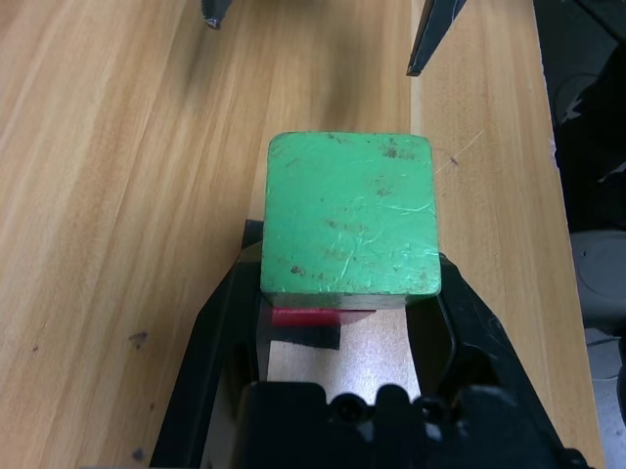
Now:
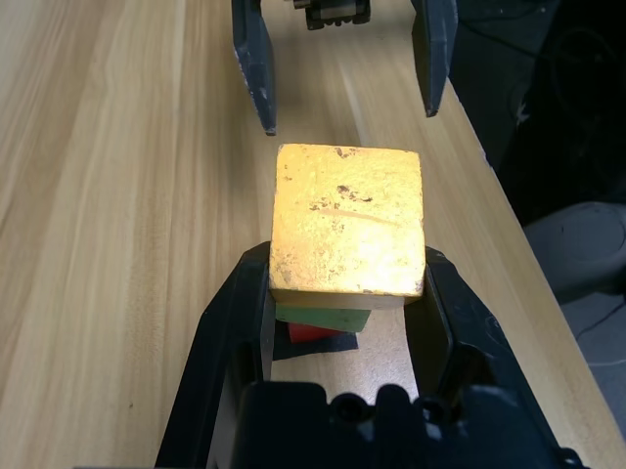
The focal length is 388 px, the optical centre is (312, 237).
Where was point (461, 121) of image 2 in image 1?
[538, 100]
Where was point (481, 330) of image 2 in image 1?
on the gripper
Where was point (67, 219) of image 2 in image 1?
out of view
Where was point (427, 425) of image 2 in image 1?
on the gripper
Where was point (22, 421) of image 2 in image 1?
out of view
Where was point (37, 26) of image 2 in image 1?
out of view
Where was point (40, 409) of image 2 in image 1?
out of view
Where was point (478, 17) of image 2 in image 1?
out of view
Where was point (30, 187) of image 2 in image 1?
out of view
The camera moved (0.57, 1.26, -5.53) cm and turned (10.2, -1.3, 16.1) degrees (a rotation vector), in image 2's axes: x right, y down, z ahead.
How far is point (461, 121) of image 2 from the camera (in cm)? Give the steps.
Match in image 1: (538, 100)
Lens distortion: small
Corrected for the turn = (538, 100) rotated by (-10.2, 1.3, -16.1) degrees = (501, 117)
Parallax in x = 501 - 461 = 40 px
Pixels from centre = 501 - 312 = 189 px
Depth = (focal length * move right - pixels from centre * move ahead) / parallax = (388 * 0.57 - 189 * (-5.53)) / 40 = (221.16 - (-1045.17)) / 40 = 1266.33 / 40 = 31.7 cm
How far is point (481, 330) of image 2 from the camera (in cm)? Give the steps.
Match in image 1: it moves with the camera, so can't triangulate
Estimated depth ~ 8.2 cm
